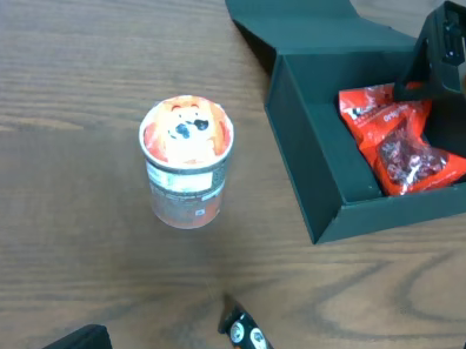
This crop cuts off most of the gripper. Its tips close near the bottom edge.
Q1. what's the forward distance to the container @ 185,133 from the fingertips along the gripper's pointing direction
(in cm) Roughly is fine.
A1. 22

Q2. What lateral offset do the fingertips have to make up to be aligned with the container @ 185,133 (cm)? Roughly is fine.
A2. left 7

